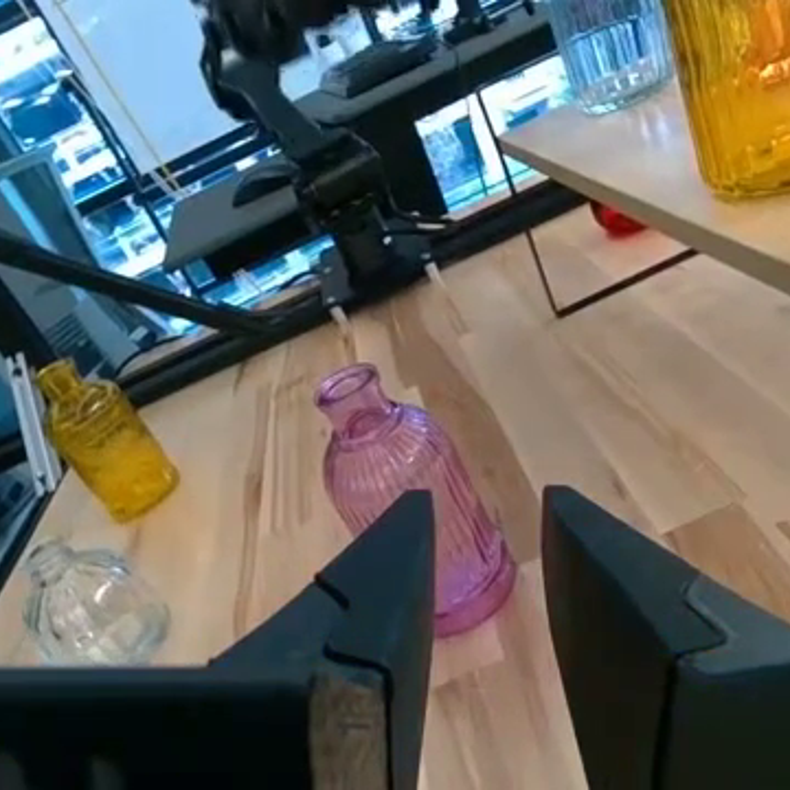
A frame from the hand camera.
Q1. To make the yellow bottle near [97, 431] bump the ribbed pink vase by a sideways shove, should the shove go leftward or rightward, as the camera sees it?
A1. rightward

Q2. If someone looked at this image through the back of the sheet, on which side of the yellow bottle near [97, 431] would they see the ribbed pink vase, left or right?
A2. left

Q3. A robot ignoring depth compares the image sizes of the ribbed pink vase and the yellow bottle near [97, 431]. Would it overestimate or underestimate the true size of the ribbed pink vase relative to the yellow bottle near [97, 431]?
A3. overestimate

